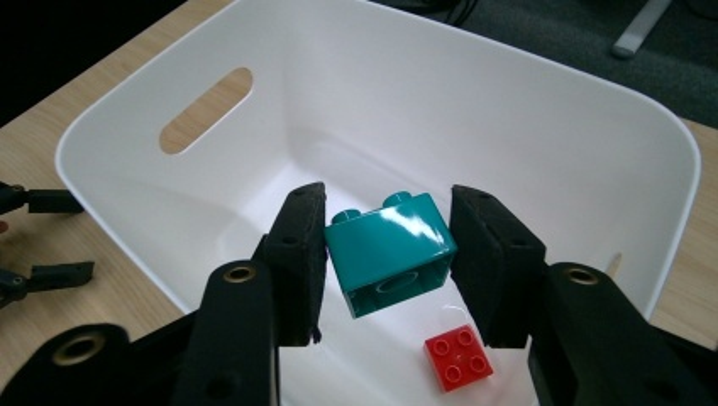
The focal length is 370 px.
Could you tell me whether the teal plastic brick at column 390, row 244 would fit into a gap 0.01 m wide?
no

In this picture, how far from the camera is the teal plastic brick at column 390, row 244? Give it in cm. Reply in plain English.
From the viewpoint of this photo, the teal plastic brick at column 390, row 244 is 9.3 cm away.

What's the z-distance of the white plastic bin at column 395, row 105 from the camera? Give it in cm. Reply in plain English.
In this image, the depth of the white plastic bin at column 395, row 105 is roughly 26.4 cm.

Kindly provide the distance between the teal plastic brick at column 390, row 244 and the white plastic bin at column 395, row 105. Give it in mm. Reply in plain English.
The direct distance between the teal plastic brick at column 390, row 244 and the white plastic bin at column 395, row 105 works out to 189 mm.

